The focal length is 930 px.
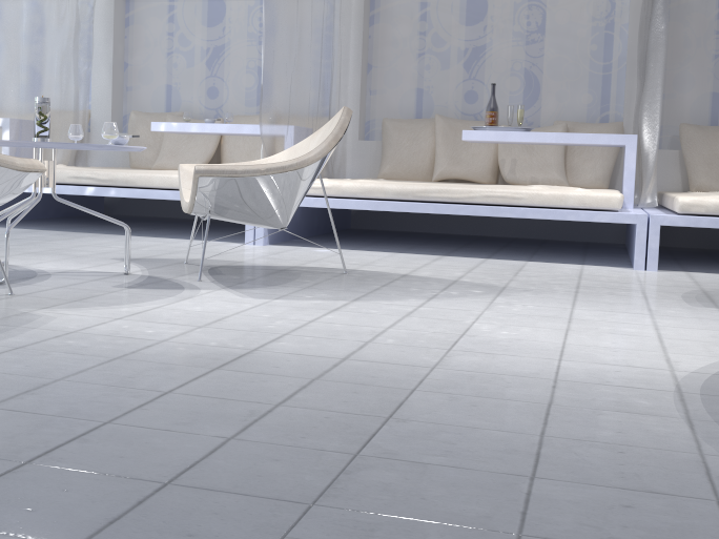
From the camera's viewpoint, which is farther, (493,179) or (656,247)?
(493,179)

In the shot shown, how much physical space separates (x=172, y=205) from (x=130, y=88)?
3.74 ft

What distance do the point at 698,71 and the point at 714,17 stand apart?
41 cm

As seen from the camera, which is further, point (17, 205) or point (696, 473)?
point (17, 205)

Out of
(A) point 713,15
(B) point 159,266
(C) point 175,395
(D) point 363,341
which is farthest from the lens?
(A) point 713,15

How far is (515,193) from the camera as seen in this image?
5.14 meters

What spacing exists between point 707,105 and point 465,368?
5.31 meters

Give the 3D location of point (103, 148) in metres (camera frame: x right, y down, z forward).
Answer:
(-0.97, -0.46, 3.49)

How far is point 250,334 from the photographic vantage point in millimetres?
2646

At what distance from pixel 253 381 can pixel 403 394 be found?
13.1 inches

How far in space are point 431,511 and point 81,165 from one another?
688cm

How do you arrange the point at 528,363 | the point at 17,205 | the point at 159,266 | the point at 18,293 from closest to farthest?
the point at 528,363
the point at 18,293
the point at 17,205
the point at 159,266

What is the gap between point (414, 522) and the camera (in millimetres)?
1303

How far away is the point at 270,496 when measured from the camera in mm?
1376

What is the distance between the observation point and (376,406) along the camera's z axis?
75.6 inches

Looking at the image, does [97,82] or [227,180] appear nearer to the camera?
[227,180]

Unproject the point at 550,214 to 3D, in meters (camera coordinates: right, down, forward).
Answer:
(1.03, -0.30, 5.08)

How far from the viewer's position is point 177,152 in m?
7.50

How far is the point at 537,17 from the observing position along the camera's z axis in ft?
23.4

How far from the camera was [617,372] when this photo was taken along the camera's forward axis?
2.36m

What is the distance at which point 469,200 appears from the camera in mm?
5200

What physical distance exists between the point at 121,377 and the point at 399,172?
523 cm

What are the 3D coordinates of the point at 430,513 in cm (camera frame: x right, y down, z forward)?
(10, 34, 134)
